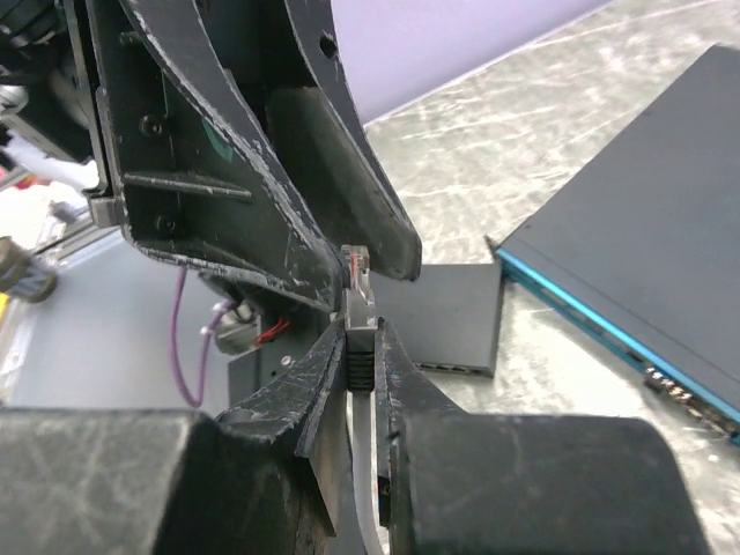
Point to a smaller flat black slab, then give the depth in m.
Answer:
[457,318], 0.401 m

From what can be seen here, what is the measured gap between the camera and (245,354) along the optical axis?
0.50 m

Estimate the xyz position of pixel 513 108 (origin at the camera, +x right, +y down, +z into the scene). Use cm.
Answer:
(16.3, -20.1, 54.6)

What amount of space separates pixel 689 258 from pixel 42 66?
0.41m

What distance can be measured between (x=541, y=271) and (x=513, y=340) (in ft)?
0.22

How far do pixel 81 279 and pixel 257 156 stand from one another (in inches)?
29.95

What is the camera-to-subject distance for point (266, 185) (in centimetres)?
11.4

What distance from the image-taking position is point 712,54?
16.40 inches

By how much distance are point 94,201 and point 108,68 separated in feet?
0.13

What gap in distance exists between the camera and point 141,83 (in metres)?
0.13

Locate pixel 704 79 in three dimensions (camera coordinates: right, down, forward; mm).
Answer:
(294, -177, 407)

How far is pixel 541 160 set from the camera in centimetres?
48.8

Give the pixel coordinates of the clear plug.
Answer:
(360,279)

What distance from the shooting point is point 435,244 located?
19.12 inches

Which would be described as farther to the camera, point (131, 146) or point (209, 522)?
point (131, 146)

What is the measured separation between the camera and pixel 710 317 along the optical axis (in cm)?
30.4

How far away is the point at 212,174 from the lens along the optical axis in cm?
13.1

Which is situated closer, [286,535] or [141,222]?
[286,535]

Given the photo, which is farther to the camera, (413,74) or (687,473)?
(413,74)
